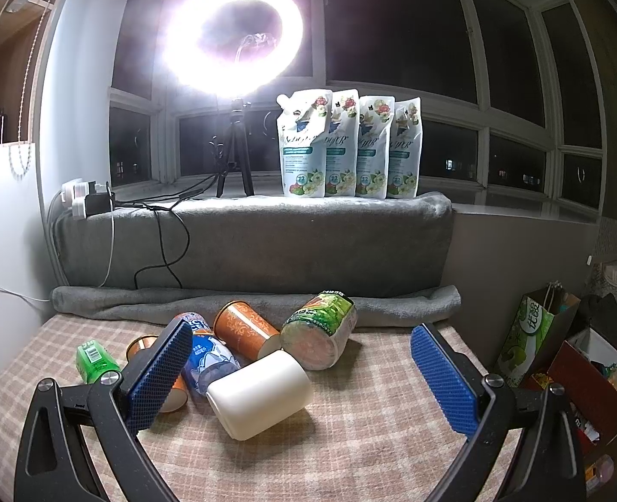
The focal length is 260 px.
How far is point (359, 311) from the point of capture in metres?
0.404

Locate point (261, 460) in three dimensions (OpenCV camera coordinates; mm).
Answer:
(-45, 210, 200)

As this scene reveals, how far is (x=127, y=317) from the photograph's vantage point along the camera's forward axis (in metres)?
0.399

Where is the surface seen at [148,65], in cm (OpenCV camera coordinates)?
(-71.8, -84.4, 81.0)

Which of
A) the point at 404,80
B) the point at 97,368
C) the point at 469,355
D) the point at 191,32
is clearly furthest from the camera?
the point at 404,80

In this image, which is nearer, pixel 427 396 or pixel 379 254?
pixel 427 396

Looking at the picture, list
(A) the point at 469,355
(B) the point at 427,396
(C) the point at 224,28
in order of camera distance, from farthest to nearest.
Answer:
(C) the point at 224,28 → (A) the point at 469,355 → (B) the point at 427,396

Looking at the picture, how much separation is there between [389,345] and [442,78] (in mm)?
1311

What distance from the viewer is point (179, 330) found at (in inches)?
3.85

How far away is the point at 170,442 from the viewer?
0.666 ft

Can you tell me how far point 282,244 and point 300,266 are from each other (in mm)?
48

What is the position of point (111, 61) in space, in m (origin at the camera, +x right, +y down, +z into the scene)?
(-0.630, -0.612, 0.501)

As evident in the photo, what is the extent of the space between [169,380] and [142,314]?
40.6 cm

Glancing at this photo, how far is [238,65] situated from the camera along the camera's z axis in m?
0.413

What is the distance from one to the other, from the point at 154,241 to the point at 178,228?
57 mm

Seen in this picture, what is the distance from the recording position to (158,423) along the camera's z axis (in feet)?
0.732

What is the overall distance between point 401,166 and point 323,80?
29.79 inches

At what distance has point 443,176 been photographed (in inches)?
46.84

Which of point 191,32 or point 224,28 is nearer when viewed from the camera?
point 191,32

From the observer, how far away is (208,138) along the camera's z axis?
3.580 feet

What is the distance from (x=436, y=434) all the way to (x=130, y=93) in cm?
120.9

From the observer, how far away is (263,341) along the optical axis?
323mm

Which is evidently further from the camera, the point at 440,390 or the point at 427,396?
the point at 427,396
